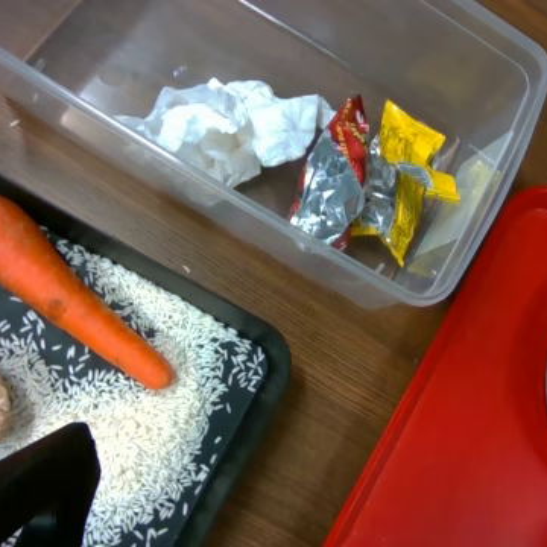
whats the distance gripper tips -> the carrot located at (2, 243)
9.9 inches.
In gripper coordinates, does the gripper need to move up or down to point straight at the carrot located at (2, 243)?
Down.
